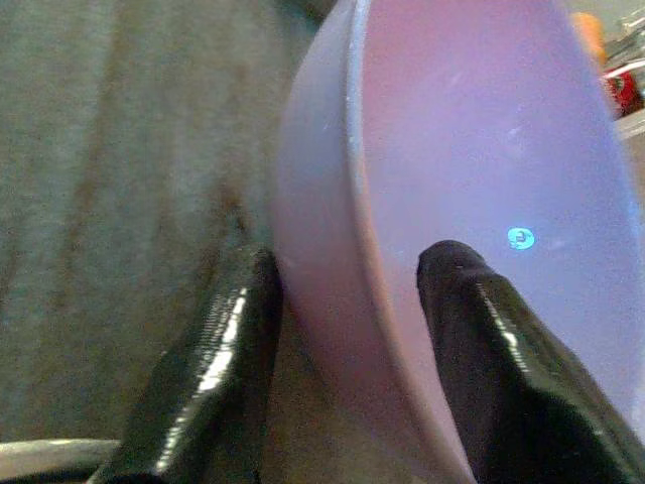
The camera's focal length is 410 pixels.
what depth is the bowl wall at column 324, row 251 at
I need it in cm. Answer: 7.6 centimetres
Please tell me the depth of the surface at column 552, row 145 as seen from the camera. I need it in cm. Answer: 19.3 centimetres
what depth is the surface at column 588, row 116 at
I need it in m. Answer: 0.194 metres
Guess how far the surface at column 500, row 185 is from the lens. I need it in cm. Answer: 19.0 centimetres
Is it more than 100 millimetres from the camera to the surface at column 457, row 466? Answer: nope
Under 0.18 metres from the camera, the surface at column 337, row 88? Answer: yep
